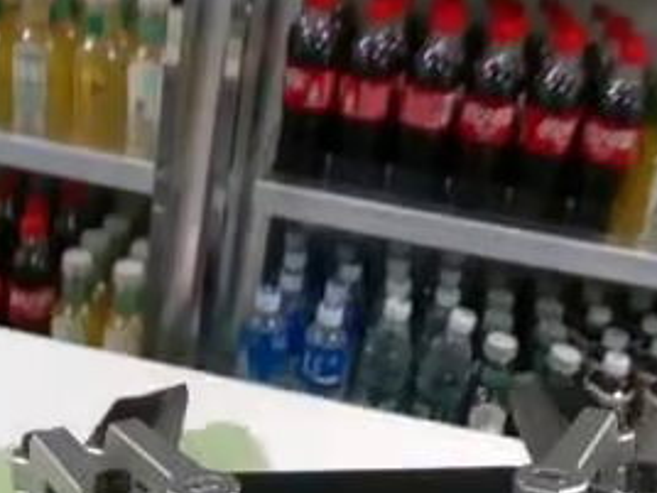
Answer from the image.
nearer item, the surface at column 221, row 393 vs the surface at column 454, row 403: the surface at column 221, row 393
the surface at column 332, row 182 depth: 38.7 inches
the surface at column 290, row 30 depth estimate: 36.2 inches
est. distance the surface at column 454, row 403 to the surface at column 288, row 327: 9.2 inches
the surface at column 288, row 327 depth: 41.4 inches
